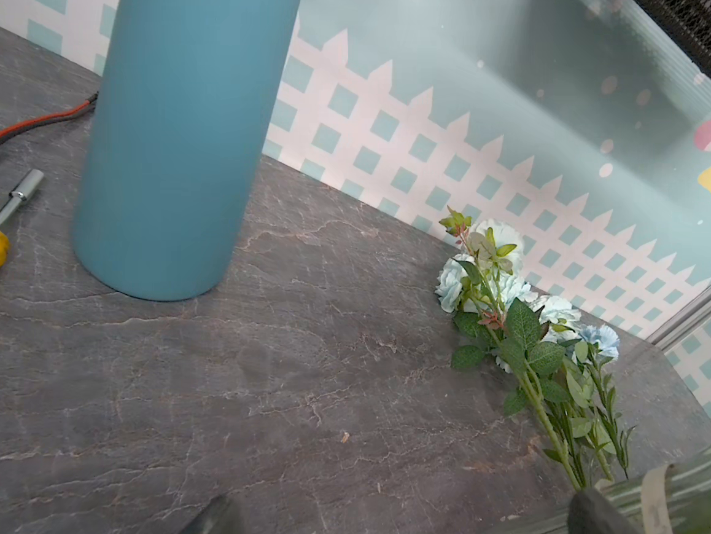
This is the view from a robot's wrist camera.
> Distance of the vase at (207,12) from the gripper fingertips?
20.9 cm.
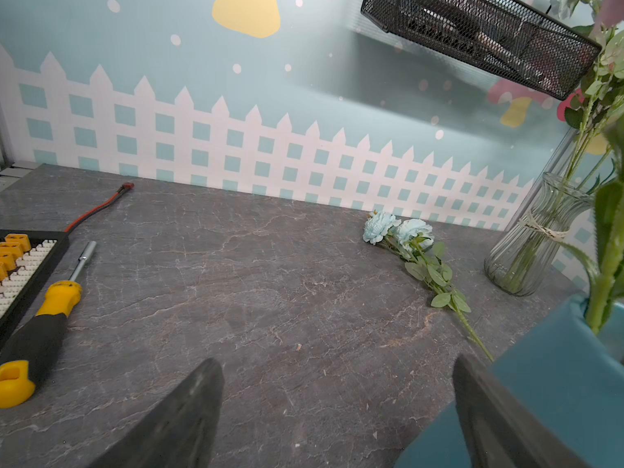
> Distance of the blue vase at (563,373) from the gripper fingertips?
10.9 cm.
